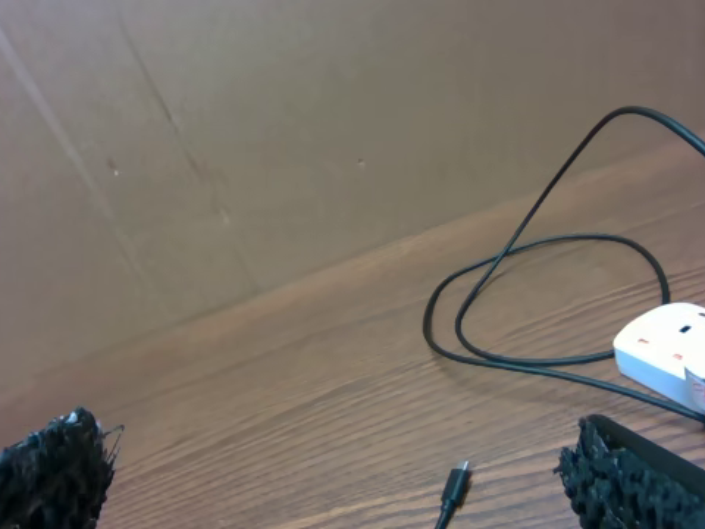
1. Is point column 503, row 213 more remote from the camera than point column 363, row 479?
Yes.
2. how far apart point column 564, row 100 and point column 106, row 372
[cm]
The direct distance between point column 564, row 100 and point column 106, row 372 works out to 68.5 cm.
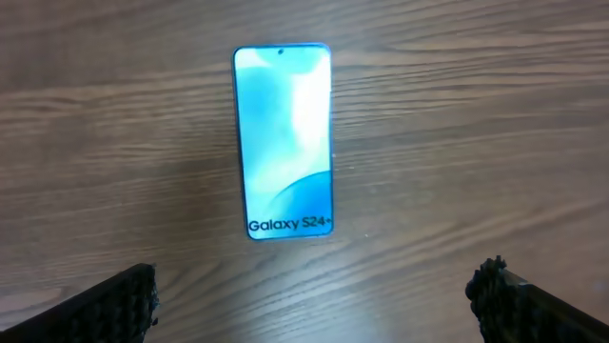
3. Is point column 127, row 86 more remote from the camera than point column 143, row 269?
Yes.
4. how far apart point column 247, row 26 and point column 138, row 110
[cm]
The direct distance between point column 247, row 26 and point column 138, row 110 works out to 10.9 cm.
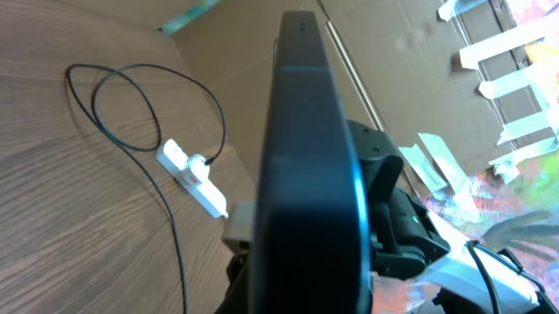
5. Is point column 70, row 157 more remote from the camera than point column 10, row 149?
Yes.
6. how far apart point column 538, row 86 and point column 241, row 51
[cm]
The direct distance between point column 538, row 86 and point column 241, row 51 works out to 83.9 cm.
